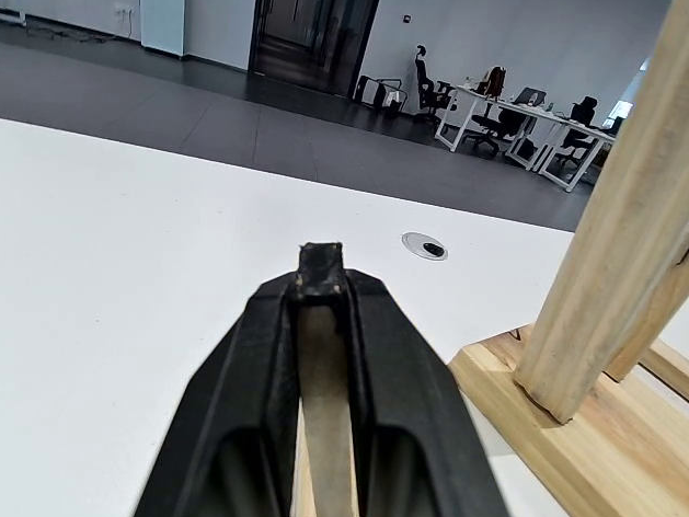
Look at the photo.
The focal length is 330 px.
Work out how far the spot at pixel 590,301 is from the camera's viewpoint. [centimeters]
roughly 17.3 cm
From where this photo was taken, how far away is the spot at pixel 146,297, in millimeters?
roughly 231 mm
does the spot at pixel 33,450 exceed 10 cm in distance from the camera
yep
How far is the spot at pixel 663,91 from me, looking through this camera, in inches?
roughly 5.1 in
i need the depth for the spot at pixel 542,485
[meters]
roughly 0.188 m
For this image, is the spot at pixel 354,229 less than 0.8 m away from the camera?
yep
